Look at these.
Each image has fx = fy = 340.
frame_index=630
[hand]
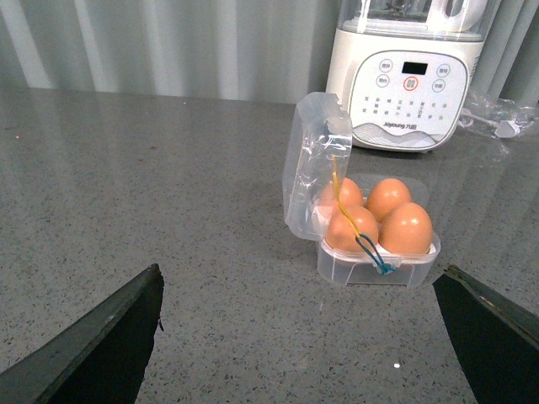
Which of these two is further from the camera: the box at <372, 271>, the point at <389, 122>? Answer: The point at <389, 122>
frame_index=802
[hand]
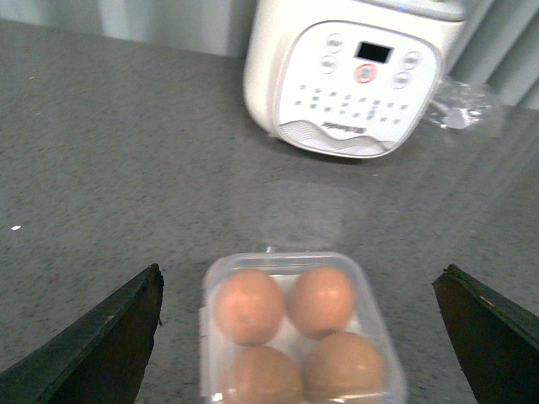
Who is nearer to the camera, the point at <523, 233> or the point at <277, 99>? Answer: The point at <277, 99>
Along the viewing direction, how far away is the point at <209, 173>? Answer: 0.343 m
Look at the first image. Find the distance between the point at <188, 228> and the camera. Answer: 0.335 m
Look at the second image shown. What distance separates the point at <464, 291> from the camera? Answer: 0.087 m
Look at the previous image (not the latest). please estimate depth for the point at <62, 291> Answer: 0.259 m
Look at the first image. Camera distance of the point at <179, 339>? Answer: 0.228 m
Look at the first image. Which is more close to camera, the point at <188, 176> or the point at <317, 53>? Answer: The point at <188, 176>
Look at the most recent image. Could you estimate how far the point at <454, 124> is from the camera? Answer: 0.539 m
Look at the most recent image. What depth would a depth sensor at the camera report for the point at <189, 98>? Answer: 0.447 m
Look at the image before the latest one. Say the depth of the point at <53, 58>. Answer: 0.715 m
